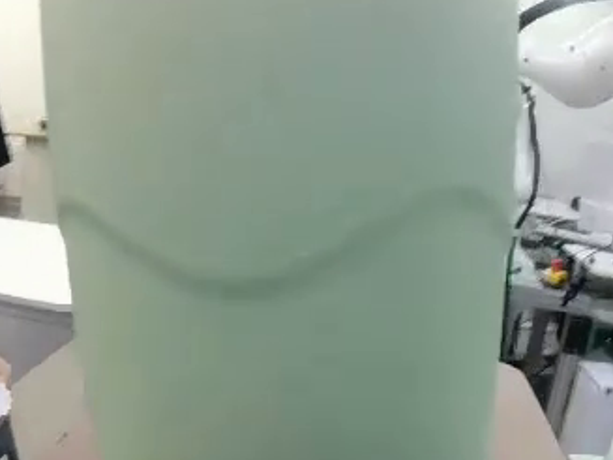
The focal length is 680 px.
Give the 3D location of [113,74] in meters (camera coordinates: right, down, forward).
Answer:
(-0.020, -0.017, 0.069)

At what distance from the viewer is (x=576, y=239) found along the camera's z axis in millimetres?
2708

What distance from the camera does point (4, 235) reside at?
1587 millimetres

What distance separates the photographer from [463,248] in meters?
0.077

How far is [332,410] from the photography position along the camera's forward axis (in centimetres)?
7.4

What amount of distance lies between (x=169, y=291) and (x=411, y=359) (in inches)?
1.11

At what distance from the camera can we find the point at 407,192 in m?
0.071

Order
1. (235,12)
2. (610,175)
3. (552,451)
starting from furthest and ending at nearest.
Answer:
(610,175) > (552,451) > (235,12)

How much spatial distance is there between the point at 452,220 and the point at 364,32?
2.3 cm

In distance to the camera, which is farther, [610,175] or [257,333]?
[610,175]

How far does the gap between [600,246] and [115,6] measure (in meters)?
2.885

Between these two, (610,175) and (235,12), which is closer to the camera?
(235,12)

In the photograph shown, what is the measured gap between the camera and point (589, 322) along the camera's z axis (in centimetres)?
240.9

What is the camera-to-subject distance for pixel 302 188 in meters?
0.068

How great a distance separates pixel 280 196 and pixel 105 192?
0.020 m

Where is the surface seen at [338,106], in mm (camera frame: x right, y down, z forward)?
(3, -12, 67)

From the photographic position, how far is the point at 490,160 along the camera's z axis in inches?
3.06
